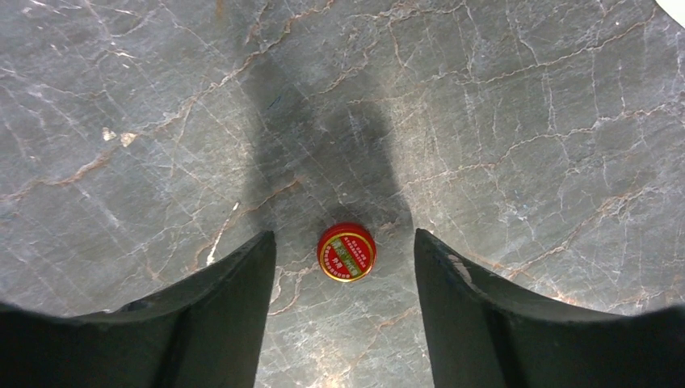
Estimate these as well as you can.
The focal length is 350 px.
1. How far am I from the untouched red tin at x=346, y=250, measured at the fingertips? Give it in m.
0.006 metres
